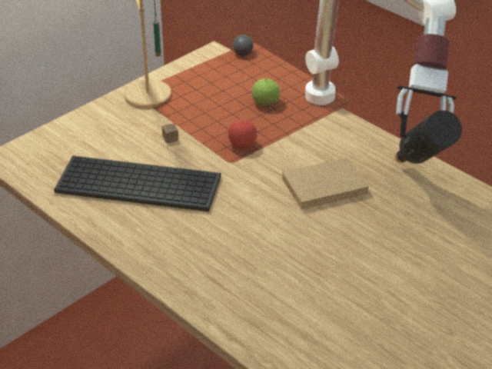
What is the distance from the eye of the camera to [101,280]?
3.317m

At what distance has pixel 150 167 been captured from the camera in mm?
2331

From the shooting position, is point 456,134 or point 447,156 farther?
point 447,156

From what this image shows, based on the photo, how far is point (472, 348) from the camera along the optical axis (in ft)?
6.275

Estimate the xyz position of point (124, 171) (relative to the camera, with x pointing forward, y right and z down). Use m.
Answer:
(2.322, -0.278, -0.029)

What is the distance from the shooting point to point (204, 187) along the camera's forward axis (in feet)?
7.449

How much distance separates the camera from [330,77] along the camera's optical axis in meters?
4.333

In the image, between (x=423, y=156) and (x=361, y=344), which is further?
(x=423, y=156)

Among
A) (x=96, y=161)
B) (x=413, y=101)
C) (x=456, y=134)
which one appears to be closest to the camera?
(x=456, y=134)

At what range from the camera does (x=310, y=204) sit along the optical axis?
2235mm

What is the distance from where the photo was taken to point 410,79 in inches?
87.52

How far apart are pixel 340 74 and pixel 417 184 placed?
6.877 feet

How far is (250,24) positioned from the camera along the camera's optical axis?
469.4 centimetres

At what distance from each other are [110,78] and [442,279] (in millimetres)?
1281

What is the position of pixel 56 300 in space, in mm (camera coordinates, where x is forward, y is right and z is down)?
(3202, -601, 367)

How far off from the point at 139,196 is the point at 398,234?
0.577 metres

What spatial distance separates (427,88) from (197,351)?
127.2cm
